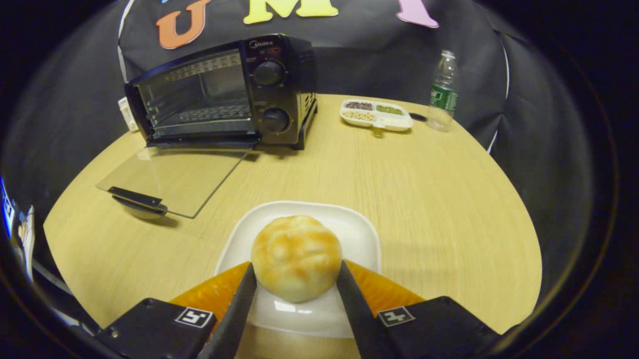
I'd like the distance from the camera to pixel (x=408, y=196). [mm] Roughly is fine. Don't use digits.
two hundred twenty-seven millimetres
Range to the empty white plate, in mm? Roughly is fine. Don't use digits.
can't see any empty white plate
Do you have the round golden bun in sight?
yes
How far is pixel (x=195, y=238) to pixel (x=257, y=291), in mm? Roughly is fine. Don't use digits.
one hundred two millimetres
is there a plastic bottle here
yes
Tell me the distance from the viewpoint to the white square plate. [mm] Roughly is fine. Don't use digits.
one hundred eighty-nine millimetres
